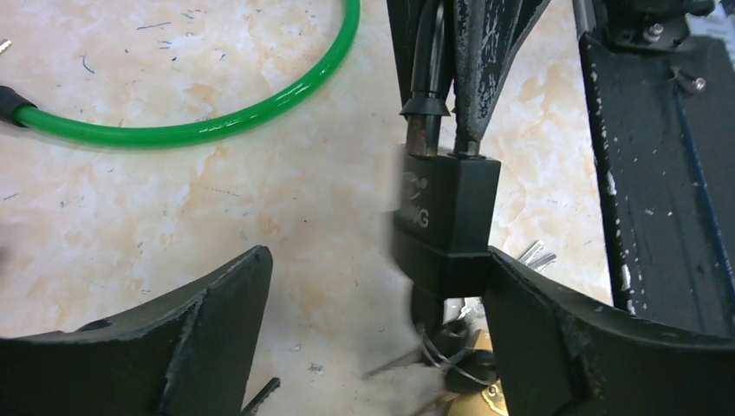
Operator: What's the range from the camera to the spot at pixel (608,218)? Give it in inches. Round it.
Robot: Looks like 9 inches.
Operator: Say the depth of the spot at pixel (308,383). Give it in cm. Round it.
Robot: Estimated at 19 centimeters.
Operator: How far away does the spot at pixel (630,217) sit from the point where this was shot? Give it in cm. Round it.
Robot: About 24 centimeters.
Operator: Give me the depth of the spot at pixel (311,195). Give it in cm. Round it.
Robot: 23 centimeters.
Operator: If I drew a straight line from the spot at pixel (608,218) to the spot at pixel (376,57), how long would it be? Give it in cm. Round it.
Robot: Approximately 20 centimeters.
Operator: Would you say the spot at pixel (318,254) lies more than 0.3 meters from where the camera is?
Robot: no
